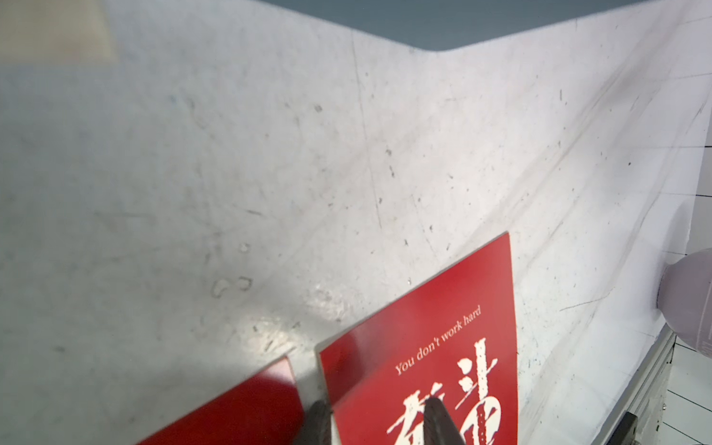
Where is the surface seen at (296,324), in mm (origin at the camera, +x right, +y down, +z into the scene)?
(-15, 25, 84)

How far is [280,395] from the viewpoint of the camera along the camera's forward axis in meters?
0.084

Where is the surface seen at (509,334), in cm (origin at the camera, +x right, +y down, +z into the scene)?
(7.5, 5.2, 15.4)

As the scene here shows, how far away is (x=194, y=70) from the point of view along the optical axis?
2.45 inches

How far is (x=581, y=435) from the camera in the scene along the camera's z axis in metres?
0.264

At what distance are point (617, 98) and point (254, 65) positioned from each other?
0.214 metres

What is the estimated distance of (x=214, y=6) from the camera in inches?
2.46

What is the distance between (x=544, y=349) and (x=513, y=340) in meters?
0.043

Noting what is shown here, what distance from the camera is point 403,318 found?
0.107 meters

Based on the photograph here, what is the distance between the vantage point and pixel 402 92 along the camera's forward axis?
9.2 centimetres

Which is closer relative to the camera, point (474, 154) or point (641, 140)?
point (474, 154)

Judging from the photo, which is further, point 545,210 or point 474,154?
point 545,210

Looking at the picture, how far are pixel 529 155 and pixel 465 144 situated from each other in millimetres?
46

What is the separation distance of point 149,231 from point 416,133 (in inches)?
2.88

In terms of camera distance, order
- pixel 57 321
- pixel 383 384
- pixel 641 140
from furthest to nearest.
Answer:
pixel 641 140 → pixel 383 384 → pixel 57 321

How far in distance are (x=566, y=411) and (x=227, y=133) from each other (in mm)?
284

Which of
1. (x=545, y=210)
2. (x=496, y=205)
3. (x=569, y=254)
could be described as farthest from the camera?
(x=569, y=254)

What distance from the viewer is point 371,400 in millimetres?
104

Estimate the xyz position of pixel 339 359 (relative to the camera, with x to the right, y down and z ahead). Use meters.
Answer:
(-0.004, 0.038, 0.094)

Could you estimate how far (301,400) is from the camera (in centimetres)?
8.9

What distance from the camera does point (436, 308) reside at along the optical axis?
0.117 metres

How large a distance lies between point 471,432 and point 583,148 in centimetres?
14.8

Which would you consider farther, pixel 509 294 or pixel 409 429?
pixel 509 294
